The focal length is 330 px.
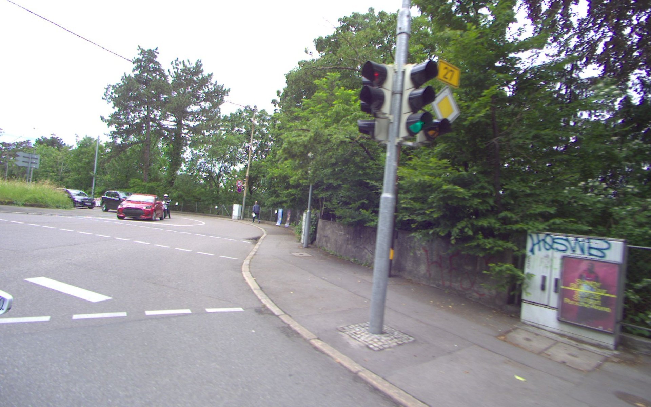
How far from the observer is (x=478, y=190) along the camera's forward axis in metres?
5.63

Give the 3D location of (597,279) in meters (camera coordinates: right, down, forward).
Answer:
(3.62, 0.86, 4.48)

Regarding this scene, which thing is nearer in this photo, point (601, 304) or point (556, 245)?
point (601, 304)

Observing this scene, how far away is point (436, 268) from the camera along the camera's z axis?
6.94 m

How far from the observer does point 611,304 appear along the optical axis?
4344mm

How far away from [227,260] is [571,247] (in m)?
6.94

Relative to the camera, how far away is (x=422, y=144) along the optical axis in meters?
4.12

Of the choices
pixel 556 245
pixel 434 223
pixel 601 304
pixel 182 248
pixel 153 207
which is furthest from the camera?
pixel 153 207

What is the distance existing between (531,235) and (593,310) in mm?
1215

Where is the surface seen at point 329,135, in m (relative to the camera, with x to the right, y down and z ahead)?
(0.06, -1.87, 8.43)

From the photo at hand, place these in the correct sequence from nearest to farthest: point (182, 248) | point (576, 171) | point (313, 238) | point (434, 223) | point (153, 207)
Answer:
point (434, 223) → point (576, 171) → point (182, 248) → point (313, 238) → point (153, 207)

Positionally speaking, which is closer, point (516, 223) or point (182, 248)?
point (516, 223)

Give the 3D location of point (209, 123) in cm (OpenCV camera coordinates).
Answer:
(-1133, -831, 3232)

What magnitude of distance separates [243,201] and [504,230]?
96.2ft

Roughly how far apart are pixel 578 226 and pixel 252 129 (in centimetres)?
3390

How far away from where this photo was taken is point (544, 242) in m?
5.00

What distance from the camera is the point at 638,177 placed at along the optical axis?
279 inches

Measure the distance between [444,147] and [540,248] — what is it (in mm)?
2481

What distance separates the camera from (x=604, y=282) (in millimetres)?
4431

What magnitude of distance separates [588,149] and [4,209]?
69.1 ft

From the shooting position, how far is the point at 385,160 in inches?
402

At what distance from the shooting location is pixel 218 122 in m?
32.5
